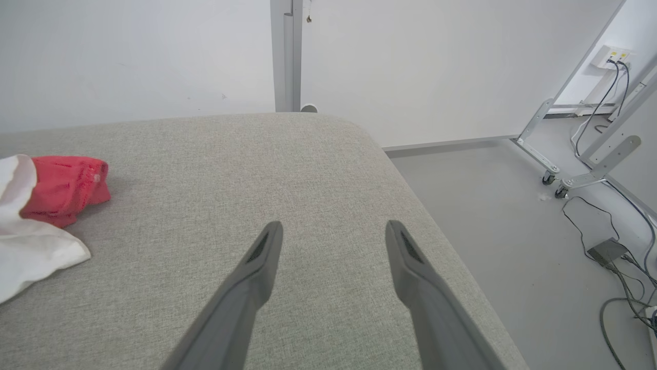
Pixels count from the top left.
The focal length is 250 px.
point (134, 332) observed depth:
0.164 meters
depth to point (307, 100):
0.616 meters
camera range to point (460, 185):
0.865 meters
